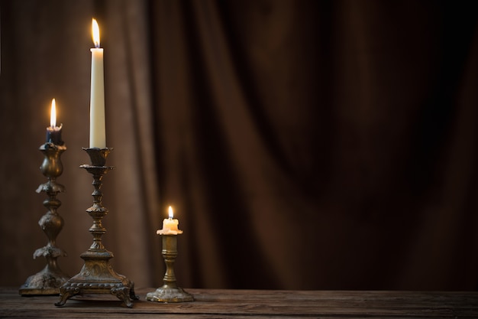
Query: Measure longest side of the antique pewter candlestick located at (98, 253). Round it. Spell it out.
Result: twenty-one centimetres
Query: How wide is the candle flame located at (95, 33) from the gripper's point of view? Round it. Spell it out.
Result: one centimetre
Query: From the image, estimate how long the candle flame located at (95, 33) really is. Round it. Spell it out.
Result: four centimetres
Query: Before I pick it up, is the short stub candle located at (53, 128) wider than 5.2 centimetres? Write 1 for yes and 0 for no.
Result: 0
